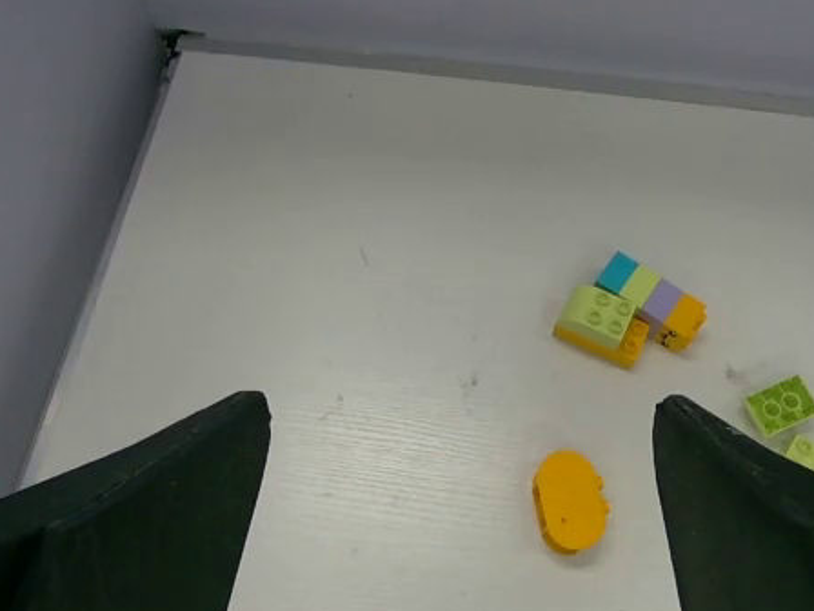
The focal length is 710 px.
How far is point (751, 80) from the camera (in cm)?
65.0
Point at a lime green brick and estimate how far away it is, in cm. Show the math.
Pixel: (776, 408)
Edges: (771, 385), (791, 426)
Size in the image = sqrt((791 - 771)^2 + (426 - 385)^2) = 46 px
Actual size: about 3.1 cm
Depth = focal length * actual size / size in the image = 710 * 3.1 / 46 = 47.8 cm
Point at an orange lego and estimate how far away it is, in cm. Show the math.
Pixel: (571, 506)
Edges: (559, 452), (582, 549)
Size in the image = sqrt((582 - 559)^2 + (549 - 452)^2) = 100 px
Actual size: about 6.2 cm
Depth = focal length * actual size / size in the image = 710 * 6.2 / 100 = 44.0 cm
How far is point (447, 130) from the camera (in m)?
0.608
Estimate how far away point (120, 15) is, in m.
0.604
